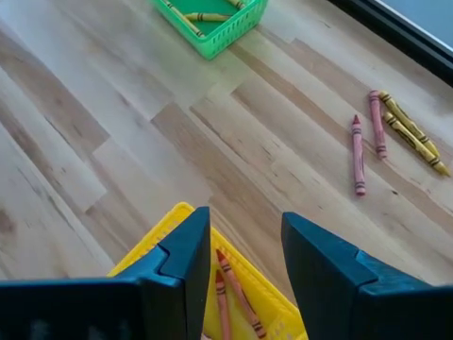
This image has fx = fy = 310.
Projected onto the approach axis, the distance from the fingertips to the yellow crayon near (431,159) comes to 21.2 cm.
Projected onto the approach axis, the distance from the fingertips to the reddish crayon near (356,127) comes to 23.9 cm.
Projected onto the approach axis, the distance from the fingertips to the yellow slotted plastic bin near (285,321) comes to 11.2 cm.
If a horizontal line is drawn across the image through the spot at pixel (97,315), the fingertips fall above it.
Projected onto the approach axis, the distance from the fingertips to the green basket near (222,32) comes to 27.4 cm.
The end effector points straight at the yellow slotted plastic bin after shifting 4.3 cm right and 16.6 cm down.
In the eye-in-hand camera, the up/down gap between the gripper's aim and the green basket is 7.9 cm up.
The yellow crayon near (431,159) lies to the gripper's right.
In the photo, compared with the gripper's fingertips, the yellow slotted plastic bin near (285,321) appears lower.
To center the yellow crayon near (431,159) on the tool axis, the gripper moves 20.9 cm right and 4.7 cm down.
